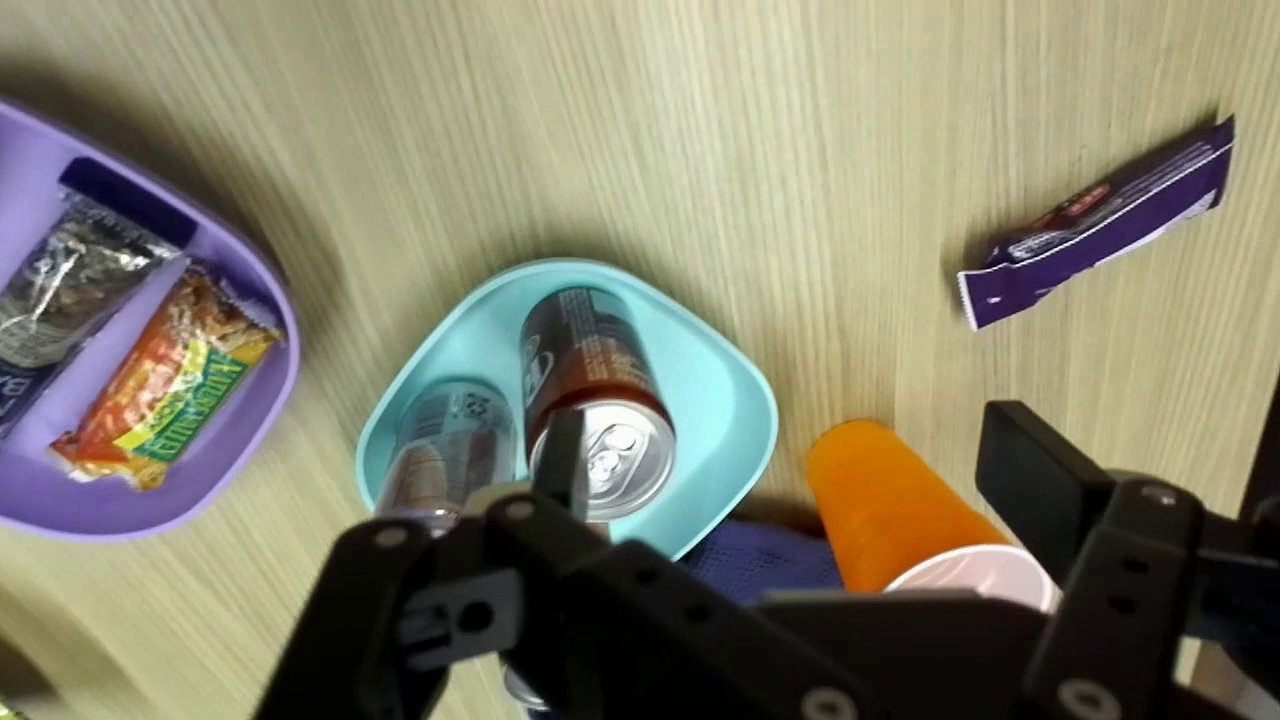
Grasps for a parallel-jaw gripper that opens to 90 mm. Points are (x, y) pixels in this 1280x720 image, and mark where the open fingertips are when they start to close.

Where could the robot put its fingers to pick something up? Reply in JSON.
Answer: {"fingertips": [[1046, 170], [1080, 279]]}

